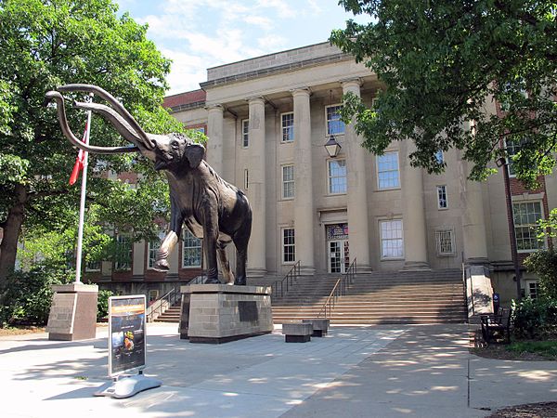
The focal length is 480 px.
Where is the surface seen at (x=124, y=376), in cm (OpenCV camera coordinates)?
(-205, 223, 642)

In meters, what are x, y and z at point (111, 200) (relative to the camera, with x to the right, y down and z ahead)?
(-7.25, -0.38, 20.94)

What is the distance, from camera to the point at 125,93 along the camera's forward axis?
62.4 feet

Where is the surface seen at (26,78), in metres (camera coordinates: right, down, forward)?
(-8.75, -4.53, 16.70)

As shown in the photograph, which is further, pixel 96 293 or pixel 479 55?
pixel 96 293

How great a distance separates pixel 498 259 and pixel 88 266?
2893 cm

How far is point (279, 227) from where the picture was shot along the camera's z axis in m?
31.9

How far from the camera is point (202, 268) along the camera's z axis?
3161 centimetres

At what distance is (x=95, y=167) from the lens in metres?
20.4

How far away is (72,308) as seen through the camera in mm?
14227

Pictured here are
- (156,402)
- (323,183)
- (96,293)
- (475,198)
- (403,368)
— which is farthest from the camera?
(323,183)

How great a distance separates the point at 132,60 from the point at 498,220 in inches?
797

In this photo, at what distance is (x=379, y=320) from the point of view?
61.7 ft

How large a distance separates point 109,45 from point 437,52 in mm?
12910

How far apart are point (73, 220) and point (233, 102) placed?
14.4 m

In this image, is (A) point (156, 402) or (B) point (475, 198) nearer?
(A) point (156, 402)

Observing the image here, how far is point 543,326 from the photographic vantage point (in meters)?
11.7

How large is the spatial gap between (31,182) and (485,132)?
667 inches

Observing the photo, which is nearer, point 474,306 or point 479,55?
point 479,55

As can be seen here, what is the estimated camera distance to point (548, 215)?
82.5ft

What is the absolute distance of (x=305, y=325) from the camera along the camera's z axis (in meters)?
12.6

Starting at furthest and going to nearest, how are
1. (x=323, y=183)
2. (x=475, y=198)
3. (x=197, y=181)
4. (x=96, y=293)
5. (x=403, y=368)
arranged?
(x=323, y=183) > (x=475, y=198) > (x=96, y=293) > (x=197, y=181) > (x=403, y=368)

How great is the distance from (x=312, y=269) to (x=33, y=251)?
1609 centimetres
